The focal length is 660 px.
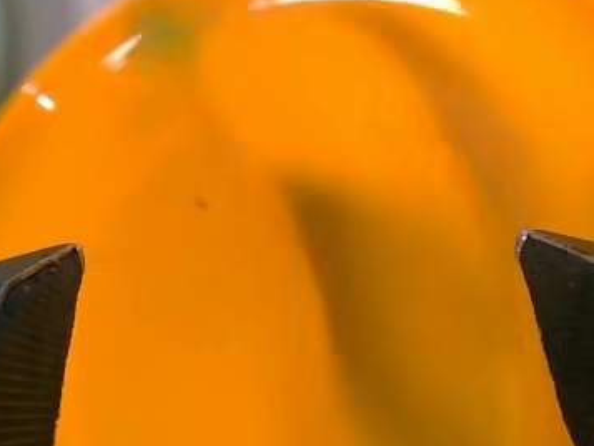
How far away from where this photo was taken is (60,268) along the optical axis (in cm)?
9.1

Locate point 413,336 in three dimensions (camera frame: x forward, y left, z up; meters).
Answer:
(0.151, -0.026, -0.026)

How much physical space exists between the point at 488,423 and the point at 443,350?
0.69 inches

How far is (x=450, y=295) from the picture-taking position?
0.496ft

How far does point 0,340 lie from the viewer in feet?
0.222

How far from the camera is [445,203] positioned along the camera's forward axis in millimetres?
156

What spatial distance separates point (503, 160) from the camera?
15.5cm

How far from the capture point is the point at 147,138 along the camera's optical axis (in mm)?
185

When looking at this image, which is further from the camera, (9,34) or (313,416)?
(9,34)

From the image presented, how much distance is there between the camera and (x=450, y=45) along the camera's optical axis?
0.164m

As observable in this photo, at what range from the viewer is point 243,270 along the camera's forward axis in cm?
16.8

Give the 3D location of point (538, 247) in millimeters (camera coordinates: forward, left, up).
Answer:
(99, -35, -3)

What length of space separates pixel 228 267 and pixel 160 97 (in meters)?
0.055

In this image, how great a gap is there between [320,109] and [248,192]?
2.8 centimetres

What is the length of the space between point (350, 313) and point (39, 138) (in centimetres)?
10.3

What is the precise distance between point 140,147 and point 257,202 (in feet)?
0.131

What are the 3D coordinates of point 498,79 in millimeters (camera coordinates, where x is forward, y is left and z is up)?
(159, -47, 34)

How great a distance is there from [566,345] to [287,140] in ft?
0.319

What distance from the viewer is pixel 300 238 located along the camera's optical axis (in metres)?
0.165

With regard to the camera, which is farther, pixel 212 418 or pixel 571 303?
pixel 212 418

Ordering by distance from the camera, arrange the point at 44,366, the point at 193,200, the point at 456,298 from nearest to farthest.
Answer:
the point at 44,366 < the point at 456,298 < the point at 193,200

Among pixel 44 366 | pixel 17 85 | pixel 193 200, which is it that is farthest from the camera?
pixel 17 85

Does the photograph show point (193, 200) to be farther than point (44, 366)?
Yes
